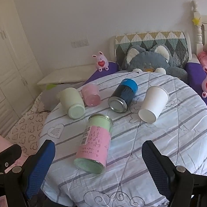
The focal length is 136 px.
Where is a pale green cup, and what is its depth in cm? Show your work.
Location: (72, 101)
Opposite edges: (63, 108), (82, 98)
Size in pixels = sqrt((82 - 63)^2 + (108 - 98)^2) = 21 px
Physical size ≈ 7.0 cm
Distance from the camera = focal length * physical size / size in pixels = 136 * 7.0 / 21 = 45.3 cm
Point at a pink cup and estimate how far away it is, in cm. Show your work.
Location: (91, 94)
Opposite edges: (88, 83), (93, 106)
Size in pixels = sqrt((93 - 88)^2 + (106 - 83)^2) = 24 px
Physical size ≈ 8.7 cm
Distance from the camera = focal length * physical size / size in pixels = 136 * 8.7 / 24 = 49.3 cm
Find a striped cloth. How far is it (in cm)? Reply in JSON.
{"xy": [177, 143], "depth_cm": 26.6}
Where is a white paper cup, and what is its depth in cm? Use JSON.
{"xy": [154, 102], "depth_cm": 32.8}
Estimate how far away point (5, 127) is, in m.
1.62
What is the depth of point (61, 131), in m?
0.41
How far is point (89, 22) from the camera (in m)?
1.29
